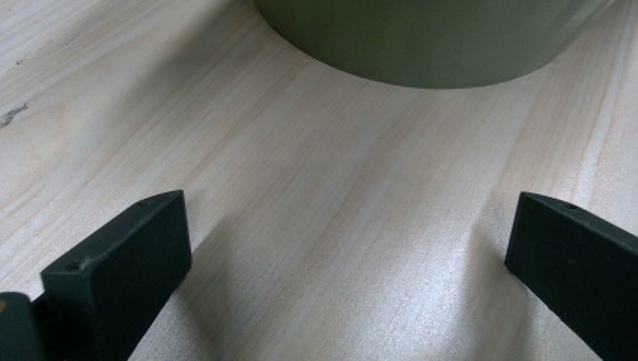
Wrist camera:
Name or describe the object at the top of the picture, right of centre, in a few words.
Rounded base of a green container-like object
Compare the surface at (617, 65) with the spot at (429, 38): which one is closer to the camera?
The spot at (429, 38)
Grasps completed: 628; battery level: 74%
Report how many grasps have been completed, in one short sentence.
628 grasps have been completed.
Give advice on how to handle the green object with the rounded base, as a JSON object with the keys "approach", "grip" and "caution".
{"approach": "move forward slowly until more of the object is in view", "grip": "check that it fits between the jaws, then hold it gently but firmly", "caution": "keep it upright in case it holds something"}
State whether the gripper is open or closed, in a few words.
It is open.
